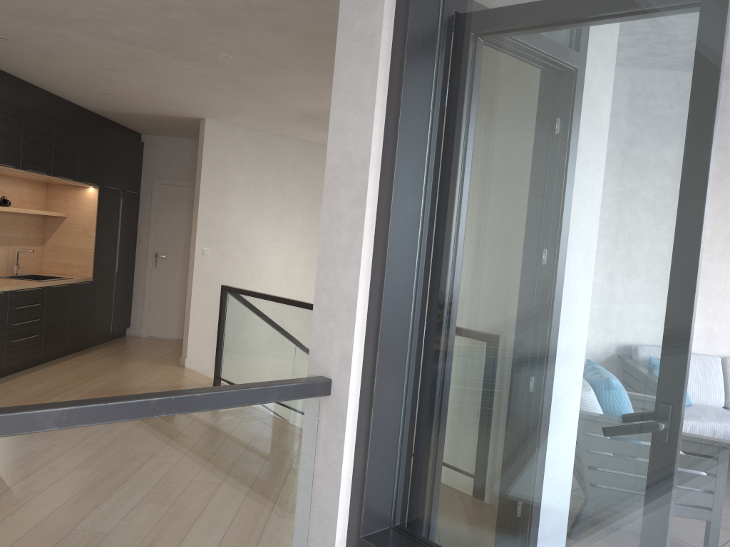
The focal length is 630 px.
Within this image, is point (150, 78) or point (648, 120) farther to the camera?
point (150, 78)

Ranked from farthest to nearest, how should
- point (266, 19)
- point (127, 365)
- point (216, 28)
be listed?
point (127, 365) > point (216, 28) > point (266, 19)

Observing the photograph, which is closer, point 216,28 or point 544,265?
point 544,265

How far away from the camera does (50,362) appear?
6.52m

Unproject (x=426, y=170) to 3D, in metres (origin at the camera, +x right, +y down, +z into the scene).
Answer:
(0.18, -0.31, 1.87)

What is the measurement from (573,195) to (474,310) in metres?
0.41

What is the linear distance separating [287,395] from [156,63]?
12.1ft

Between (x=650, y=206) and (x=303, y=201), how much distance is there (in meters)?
6.55

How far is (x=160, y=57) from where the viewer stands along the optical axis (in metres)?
4.48

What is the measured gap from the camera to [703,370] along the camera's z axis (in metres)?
1.30

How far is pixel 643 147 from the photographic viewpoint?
4.62 ft

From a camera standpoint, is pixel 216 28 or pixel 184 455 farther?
pixel 216 28

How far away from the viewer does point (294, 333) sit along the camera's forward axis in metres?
5.21

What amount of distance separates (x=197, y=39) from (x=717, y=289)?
3.55 metres

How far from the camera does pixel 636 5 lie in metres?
1.43

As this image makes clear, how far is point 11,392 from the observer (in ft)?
17.5

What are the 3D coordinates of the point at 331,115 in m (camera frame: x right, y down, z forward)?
(-0.10, -0.49, 1.94)

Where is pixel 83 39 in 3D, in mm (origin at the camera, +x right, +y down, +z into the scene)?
(-1878, -1560, 4211)

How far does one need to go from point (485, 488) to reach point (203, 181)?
575 cm

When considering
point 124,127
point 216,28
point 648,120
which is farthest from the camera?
point 124,127

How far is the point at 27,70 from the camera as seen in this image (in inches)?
207

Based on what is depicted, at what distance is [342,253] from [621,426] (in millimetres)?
887

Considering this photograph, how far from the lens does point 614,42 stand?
1467 mm
